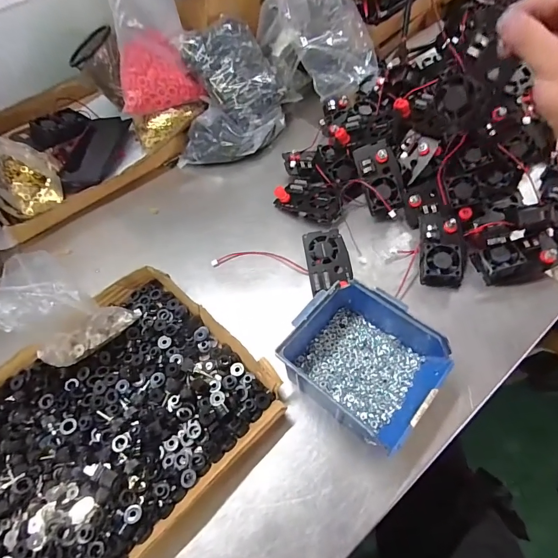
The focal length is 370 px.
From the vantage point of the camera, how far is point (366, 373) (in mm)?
396

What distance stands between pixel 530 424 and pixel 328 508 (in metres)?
0.991

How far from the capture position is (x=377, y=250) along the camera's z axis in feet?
1.621

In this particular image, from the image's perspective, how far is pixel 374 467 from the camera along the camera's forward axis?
35.4 centimetres

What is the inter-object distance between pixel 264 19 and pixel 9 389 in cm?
61.7

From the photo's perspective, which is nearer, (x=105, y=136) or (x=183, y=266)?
(x=183, y=266)

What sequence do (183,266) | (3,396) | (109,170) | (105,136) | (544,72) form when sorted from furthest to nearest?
(105,136)
(109,170)
(183,266)
(3,396)
(544,72)

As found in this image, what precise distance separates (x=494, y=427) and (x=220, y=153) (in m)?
1.067

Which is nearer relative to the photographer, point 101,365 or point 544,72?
point 544,72

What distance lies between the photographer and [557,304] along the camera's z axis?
1.426 ft

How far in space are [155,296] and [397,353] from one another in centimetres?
29.6

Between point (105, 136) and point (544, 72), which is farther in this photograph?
point (105, 136)

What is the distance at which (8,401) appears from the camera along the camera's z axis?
1.284 feet

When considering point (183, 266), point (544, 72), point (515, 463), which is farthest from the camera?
point (515, 463)

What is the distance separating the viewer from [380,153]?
0.502m

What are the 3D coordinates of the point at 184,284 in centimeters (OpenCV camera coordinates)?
(-12.2, 0.7, 47.6)

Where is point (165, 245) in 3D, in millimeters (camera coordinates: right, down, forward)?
(-159, -46, 517)

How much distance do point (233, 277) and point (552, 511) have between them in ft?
3.522

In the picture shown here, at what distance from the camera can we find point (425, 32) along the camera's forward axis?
845mm

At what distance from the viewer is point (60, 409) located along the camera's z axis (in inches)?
15.20

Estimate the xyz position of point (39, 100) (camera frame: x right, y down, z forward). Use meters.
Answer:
(-0.406, -0.303, 0.624)

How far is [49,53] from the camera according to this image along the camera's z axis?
1.981 ft

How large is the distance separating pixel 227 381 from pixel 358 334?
15.7cm
